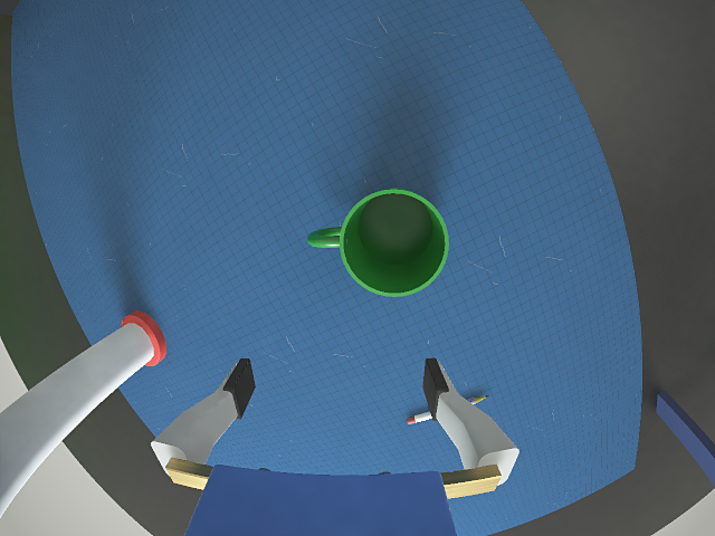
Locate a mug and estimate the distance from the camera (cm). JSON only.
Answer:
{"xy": [390, 242], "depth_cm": 32.5}

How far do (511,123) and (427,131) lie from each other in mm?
92

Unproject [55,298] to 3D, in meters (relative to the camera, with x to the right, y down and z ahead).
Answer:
(-2.102, 0.214, 1.461)

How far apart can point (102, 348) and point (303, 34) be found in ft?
1.511

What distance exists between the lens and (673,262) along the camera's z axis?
3.018 ft

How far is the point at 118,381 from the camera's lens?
0.316 meters

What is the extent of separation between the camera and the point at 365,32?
0.271 m

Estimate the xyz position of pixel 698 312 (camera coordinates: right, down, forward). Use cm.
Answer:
(180.8, 23.4, 94.2)

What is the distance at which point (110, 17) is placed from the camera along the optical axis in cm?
28.2

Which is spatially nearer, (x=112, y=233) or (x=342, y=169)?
(x=342, y=169)

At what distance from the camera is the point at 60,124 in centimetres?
34.2

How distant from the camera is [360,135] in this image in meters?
0.304

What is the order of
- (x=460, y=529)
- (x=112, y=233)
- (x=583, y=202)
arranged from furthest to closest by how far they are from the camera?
1. (x=460, y=529)
2. (x=112, y=233)
3. (x=583, y=202)

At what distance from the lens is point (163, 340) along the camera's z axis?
40.8 centimetres

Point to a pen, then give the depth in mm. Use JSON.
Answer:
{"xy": [427, 415], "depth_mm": 373}

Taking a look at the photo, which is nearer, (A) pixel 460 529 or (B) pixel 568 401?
(B) pixel 568 401

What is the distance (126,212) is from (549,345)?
1.970ft

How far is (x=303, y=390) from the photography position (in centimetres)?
39.6

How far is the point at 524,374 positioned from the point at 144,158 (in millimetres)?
578
